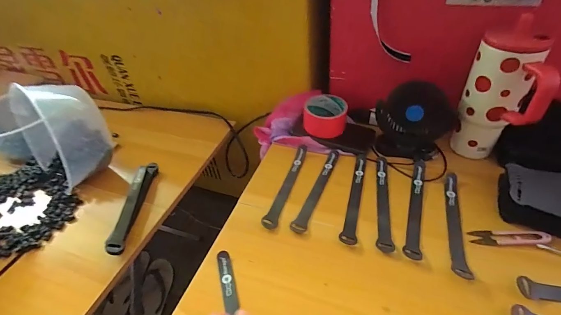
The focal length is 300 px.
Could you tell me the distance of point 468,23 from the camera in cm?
48.0

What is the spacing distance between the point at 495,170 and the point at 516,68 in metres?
0.183

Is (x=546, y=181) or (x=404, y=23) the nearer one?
(x=546, y=181)

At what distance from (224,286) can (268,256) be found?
0.074 m

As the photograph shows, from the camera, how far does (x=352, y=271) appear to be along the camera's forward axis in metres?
0.422

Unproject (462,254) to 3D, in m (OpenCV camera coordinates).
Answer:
(0.252, 0.135, 0.422)

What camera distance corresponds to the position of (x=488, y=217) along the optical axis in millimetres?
464

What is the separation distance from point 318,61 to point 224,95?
0.443 metres

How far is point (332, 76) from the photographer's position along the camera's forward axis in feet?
2.211

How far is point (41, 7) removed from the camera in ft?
3.517

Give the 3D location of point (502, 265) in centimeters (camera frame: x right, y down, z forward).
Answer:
(29.4, 14.3, 40.3)

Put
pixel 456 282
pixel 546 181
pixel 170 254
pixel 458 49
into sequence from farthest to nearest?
pixel 170 254 → pixel 458 49 → pixel 546 181 → pixel 456 282

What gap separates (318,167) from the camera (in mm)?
576

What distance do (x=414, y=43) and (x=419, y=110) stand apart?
13.0 cm

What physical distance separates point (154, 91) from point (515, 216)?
0.892 metres

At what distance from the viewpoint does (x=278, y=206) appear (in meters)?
0.515

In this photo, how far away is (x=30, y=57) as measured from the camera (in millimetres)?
1020

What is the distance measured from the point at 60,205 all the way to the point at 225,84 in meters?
0.574

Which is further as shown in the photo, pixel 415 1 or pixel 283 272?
pixel 415 1

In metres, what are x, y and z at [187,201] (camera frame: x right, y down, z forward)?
(-0.354, 0.168, 1.161)

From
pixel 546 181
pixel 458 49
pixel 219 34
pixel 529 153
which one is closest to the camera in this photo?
pixel 546 181

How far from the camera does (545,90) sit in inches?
15.98

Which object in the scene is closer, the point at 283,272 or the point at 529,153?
the point at 283,272
